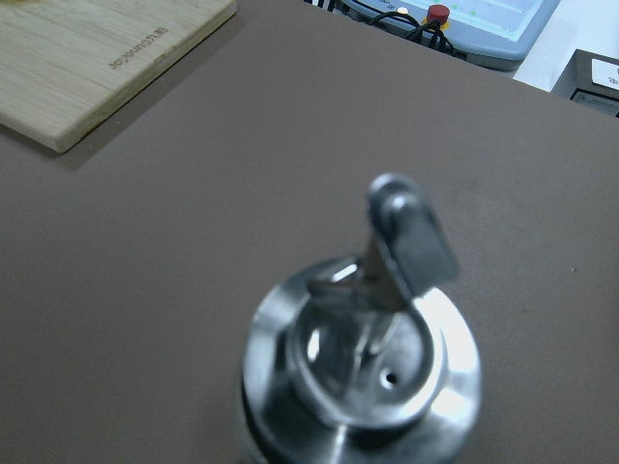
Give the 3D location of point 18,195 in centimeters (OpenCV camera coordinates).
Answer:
(-20.5, -2.5, 31.4)

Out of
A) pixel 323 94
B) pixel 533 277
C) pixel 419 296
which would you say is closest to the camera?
pixel 419 296

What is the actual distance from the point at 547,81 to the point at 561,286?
404mm

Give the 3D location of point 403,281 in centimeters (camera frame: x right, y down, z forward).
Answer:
(2.9, 1.6, 14.1)

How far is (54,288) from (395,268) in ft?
0.757

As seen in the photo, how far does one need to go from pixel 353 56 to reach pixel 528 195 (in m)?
0.207

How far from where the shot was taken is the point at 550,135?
0.381m

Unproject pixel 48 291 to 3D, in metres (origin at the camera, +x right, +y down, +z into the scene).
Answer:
(-0.161, 0.037, 0.274)

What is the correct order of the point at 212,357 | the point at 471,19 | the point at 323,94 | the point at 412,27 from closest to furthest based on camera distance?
the point at 212,357 → the point at 323,94 → the point at 412,27 → the point at 471,19

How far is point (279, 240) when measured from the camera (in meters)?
0.306

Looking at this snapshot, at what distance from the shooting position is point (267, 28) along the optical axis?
1.470 ft

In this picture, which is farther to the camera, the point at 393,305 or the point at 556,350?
the point at 556,350

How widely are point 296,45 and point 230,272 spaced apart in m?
0.255

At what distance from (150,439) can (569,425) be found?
0.742 feet

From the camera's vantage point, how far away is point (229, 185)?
13.01 inches

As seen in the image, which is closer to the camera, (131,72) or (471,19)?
(131,72)

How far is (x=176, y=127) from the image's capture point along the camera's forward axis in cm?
36.2

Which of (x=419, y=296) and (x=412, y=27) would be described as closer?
(x=419, y=296)

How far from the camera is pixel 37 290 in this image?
274 mm

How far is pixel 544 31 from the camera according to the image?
25.91 inches

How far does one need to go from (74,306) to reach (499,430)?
254 mm

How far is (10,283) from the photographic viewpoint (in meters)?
0.276

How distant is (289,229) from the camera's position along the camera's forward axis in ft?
1.020
